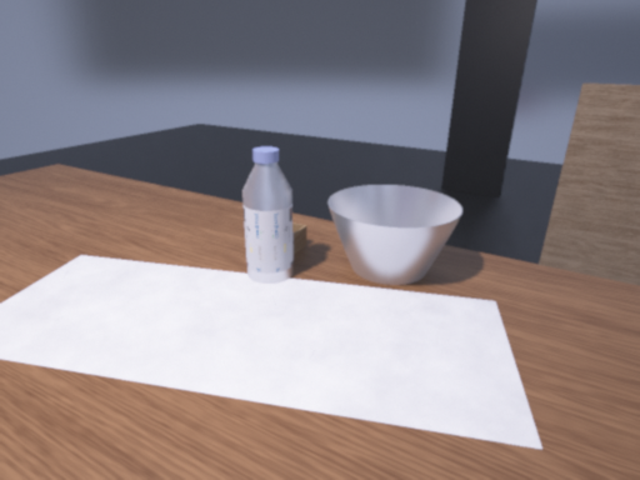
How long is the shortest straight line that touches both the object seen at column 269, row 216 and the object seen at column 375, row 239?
Around 0.05 m.
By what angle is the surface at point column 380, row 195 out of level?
Around 72°.
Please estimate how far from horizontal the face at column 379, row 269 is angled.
Around 68°.
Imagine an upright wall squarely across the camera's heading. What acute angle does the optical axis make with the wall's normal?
Around 24°.
